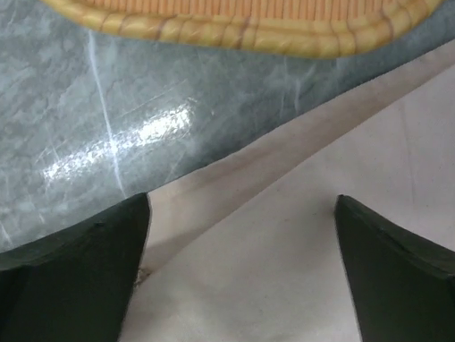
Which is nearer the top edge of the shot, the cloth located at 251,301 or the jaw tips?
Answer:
The jaw tips are closer to the top edge than the cloth located at 251,301.
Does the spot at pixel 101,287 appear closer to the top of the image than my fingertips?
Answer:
No.
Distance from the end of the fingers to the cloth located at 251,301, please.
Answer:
I'd put it at 5.8 cm.
